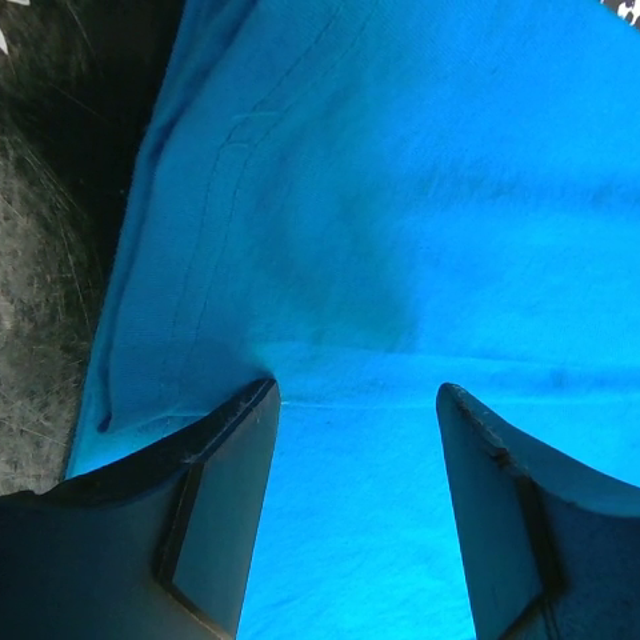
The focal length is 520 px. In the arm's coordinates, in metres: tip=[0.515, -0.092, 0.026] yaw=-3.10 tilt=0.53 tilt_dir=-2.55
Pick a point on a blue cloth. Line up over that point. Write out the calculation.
Blue cloth: at (395, 199)
Where the gripper would land: (340, 373)
Error right in the image ~ 0.016 m
Error up in the image ~ 0.051 m
Image right, in the arm's axes = (cos(yaw), sin(yaw)) = (cos(-3.10), sin(-3.10)) = (-0.999, -0.042)
Image up, in the arm's axes = (-sin(yaw), cos(yaw)) = (0.042, -0.999)
Move = error right * image right + error up * image up = 0.016 * (-0.999, -0.042) + 0.051 * (0.042, -0.999) = (-0.014, -0.052) m
New position = tip + move = (0.515, -0.092) + (-0.014, -0.052) = (0.501, -0.144) m
Distance to move = sqrt((-0.014)**2 + (-0.052)**2) = 0.054 m
Already lined up (within 0.02 m)? 0.054 >= 0.02, so no
